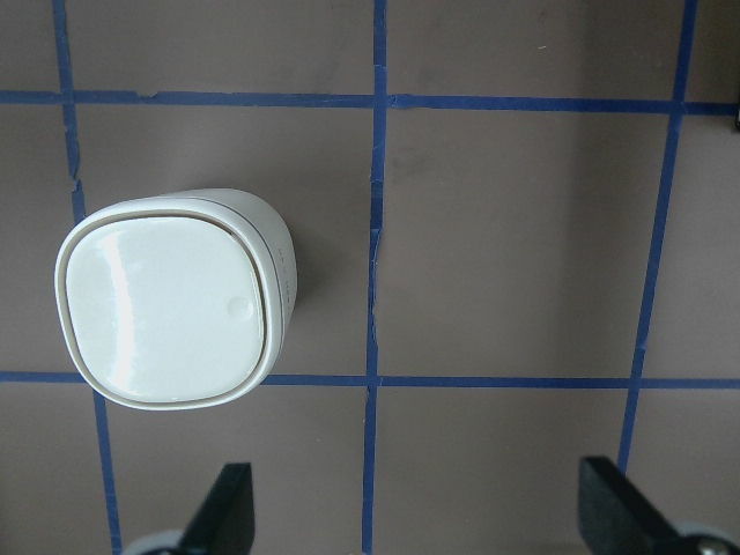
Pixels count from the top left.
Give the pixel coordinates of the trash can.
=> (174, 306)
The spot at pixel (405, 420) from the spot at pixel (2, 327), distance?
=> 36.3 centimeters
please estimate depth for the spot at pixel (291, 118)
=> 42.4 centimeters
